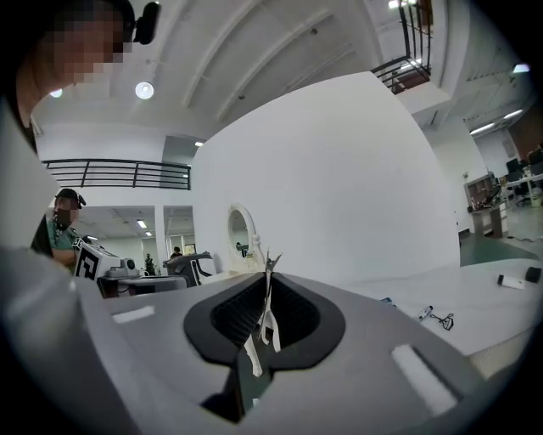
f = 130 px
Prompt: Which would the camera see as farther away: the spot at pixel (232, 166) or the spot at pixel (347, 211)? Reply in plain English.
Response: The spot at pixel (232, 166) lies farther out.

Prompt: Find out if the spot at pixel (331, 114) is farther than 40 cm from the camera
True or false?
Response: true

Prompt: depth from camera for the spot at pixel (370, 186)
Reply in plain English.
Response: Roughly 58.6 cm.

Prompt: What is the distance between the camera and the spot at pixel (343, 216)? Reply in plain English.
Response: 70.0 cm or so.

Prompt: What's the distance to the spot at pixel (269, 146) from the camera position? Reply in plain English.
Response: I'd say 110.3 cm.

